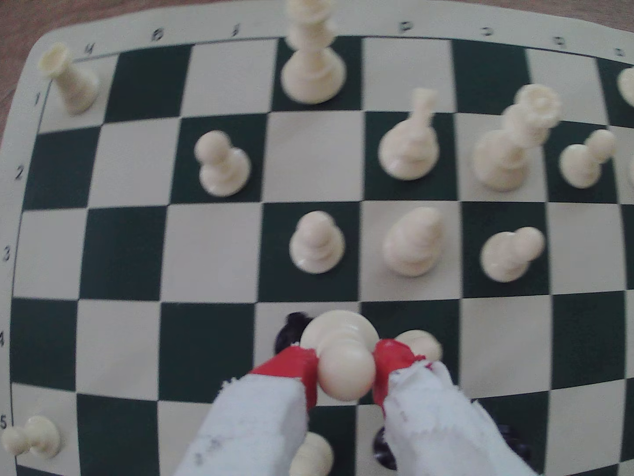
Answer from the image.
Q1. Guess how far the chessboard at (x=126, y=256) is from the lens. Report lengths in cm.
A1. approx. 20.1 cm

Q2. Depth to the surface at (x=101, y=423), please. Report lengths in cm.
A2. approx. 18.6 cm

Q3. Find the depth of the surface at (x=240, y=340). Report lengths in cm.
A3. approx. 19.2 cm

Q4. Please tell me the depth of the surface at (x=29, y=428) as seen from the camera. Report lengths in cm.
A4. approx. 17.5 cm

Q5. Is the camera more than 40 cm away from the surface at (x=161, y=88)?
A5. no

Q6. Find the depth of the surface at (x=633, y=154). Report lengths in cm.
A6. approx. 20.1 cm

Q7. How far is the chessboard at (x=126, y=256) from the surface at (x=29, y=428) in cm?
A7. approx. 8.4 cm

